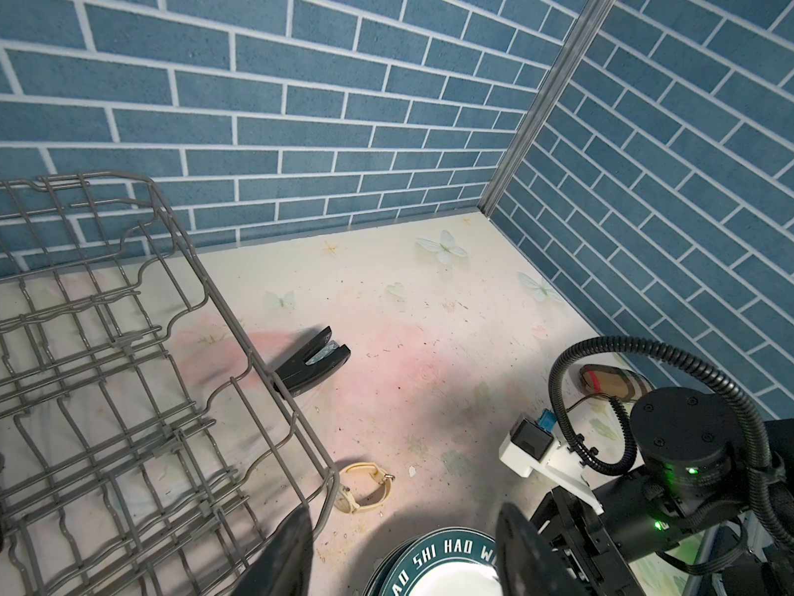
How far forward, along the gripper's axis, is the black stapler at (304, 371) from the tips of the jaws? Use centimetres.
26.7 centimetres
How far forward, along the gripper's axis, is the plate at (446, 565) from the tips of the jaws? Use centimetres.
12.6 centimetres
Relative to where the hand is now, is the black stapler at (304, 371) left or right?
left
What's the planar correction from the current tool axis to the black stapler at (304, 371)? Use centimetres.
left: 12.0 centimetres, then down: 14.4 centimetres
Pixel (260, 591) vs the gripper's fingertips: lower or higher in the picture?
lower
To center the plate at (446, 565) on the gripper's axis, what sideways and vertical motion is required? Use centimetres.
right: 4.1 centimetres, then down: 25.8 centimetres
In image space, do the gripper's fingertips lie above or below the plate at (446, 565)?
above
